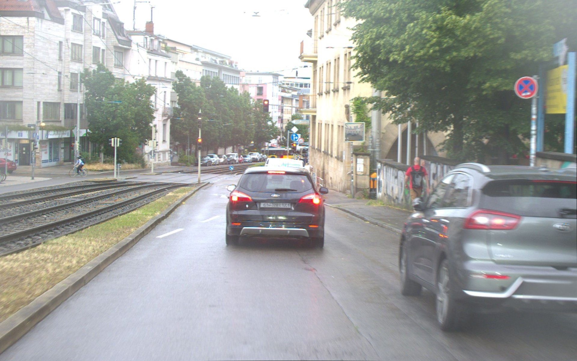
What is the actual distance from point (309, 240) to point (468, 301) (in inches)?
359

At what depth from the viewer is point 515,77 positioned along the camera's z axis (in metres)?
23.9

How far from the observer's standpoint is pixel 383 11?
79.9 feet

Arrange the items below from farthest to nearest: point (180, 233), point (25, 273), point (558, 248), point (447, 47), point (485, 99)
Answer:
point (485, 99) > point (447, 47) > point (180, 233) > point (25, 273) > point (558, 248)

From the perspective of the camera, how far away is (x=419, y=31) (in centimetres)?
2333

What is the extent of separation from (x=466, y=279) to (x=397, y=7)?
16.1 m

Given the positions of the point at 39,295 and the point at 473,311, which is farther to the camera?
the point at 39,295

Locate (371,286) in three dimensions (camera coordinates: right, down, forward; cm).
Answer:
(108, 138, 1303)

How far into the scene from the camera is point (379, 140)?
49072 millimetres

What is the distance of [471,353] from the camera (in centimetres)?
867

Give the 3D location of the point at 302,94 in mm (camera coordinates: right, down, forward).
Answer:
(1204, -6207, 78691)

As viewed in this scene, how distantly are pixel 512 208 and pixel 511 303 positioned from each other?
809 millimetres

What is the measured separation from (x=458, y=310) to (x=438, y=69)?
17298 millimetres

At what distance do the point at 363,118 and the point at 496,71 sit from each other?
2592 cm

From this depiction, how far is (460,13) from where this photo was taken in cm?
2350

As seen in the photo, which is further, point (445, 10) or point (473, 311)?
point (445, 10)

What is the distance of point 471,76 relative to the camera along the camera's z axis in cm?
2631

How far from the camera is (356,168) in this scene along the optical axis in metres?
53.7

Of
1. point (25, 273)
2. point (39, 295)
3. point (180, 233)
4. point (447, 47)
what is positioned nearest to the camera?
point (39, 295)

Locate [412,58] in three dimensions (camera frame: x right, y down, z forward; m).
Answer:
(2.89, -2.69, 23.59)

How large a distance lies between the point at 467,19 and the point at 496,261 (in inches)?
570

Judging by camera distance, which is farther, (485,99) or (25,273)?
(485,99)

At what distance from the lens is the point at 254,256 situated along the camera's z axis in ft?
55.9
